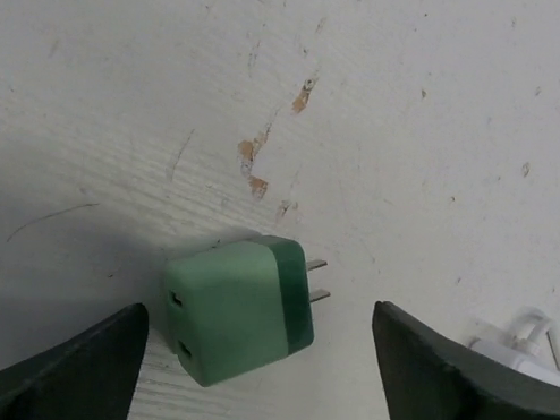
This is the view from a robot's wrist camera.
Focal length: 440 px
[request] The green adapter width? Give it in cm. A rough figure will do.
[reply] 5 centimetres
